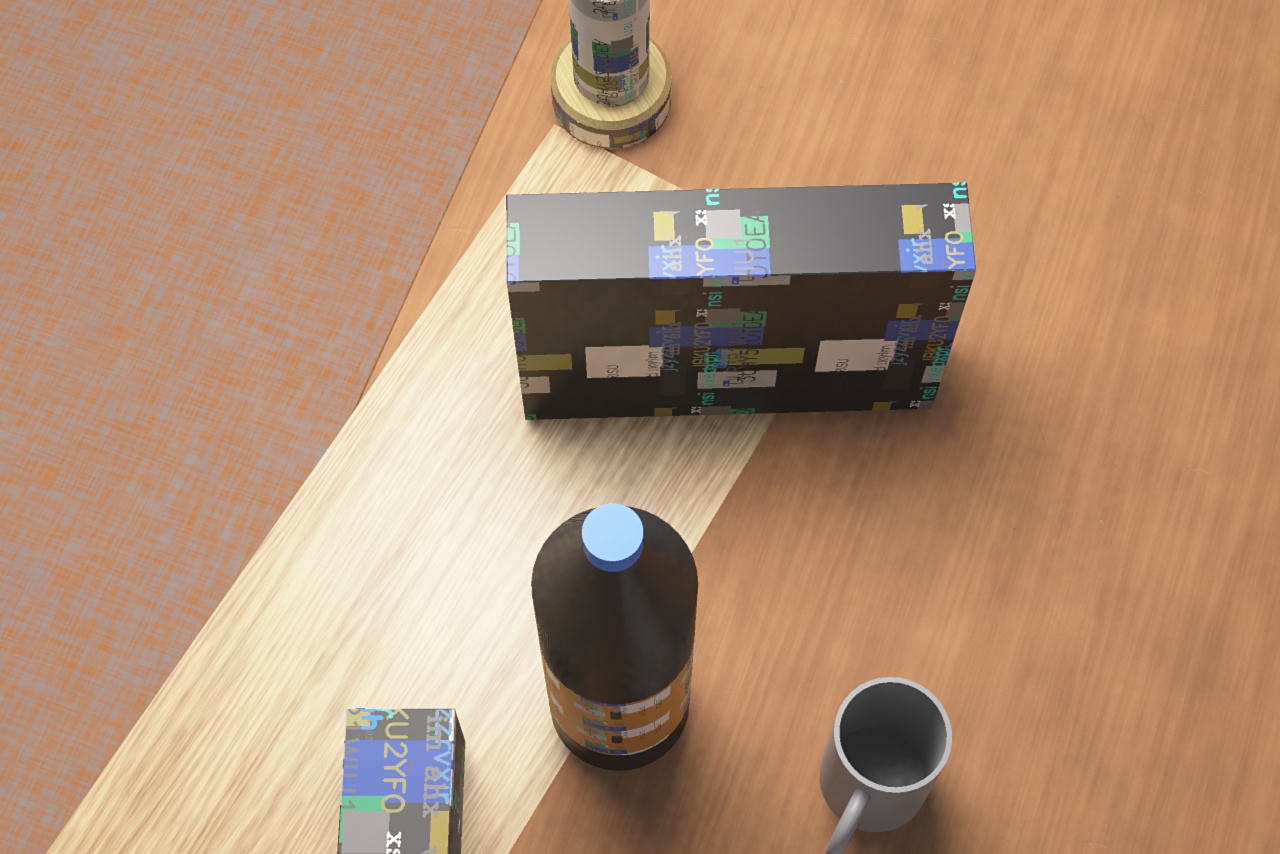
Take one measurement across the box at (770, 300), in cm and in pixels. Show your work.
Real size ≈ 27.0 cm
Edge pixels: (510, 307), (967, 295)
Apparent size = √((967 - 510)² + (307 - 295)²) = 457 px
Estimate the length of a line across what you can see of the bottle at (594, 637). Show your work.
Real size ≈ 8.3 cm
Edge pixels: (538, 637), (694, 637)
Apparent size = 694 - 538 = 156 px
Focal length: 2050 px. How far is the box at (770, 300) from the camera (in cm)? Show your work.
Depth = focal length × real size / apparent size = 2050 × 27.0 / 457 = 121.1 cm
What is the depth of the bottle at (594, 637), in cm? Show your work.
Depth = focal length × real size / apparent size = 2050 × 8.3 / 156 = 109.1 cm
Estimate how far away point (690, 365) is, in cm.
129.6
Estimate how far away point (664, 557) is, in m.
1.049
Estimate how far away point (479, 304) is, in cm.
140.2
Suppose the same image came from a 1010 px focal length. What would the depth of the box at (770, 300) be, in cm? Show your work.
Depth = focal length × real size / apparent size = 1010 × 27.0 / 457 = 59.7 cm
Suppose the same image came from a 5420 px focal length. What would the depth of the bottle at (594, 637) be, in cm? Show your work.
Depth = focal length × real size / apparent size = 5420 × 8.3 / 156 = 288.4 cm
